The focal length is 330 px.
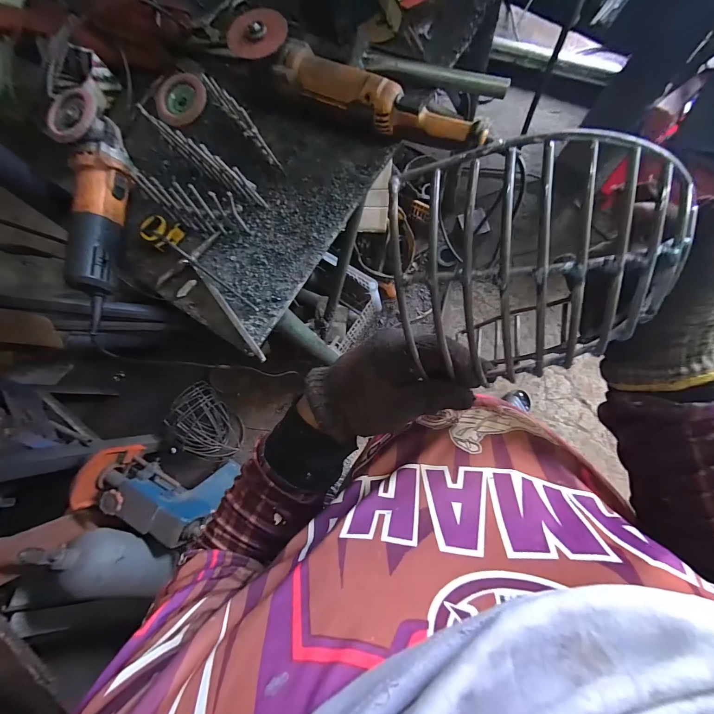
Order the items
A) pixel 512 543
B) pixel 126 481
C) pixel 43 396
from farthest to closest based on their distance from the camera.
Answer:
pixel 43 396 > pixel 126 481 > pixel 512 543

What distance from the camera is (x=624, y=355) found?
0.28 meters

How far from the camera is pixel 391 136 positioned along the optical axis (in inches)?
18.86

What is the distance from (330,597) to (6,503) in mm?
1386

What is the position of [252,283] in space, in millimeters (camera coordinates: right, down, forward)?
(-154, -109, 489)

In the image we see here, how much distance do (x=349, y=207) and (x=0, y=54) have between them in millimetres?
705

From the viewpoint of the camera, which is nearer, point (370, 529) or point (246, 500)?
point (370, 529)

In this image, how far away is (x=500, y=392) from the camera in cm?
125.7

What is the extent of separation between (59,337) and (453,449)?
122.0cm

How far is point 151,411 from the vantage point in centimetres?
155.8

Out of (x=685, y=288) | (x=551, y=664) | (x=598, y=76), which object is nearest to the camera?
(x=551, y=664)

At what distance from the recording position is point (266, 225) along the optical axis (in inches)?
19.84

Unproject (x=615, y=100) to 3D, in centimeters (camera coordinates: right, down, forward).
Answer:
(91.7, -90.9, 118.0)

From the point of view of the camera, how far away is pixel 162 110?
55.9cm

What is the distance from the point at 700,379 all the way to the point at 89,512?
4.598 feet

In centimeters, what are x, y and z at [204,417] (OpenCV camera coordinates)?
(-60.2, 23.7, 131.6)

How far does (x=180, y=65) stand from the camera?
56.8 cm

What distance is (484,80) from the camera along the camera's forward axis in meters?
0.47

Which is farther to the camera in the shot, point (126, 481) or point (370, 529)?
point (126, 481)

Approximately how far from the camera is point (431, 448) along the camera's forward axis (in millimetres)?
297

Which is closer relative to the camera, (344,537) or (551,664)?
(551,664)

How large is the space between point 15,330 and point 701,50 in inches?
85.21

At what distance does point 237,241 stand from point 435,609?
1.653 ft
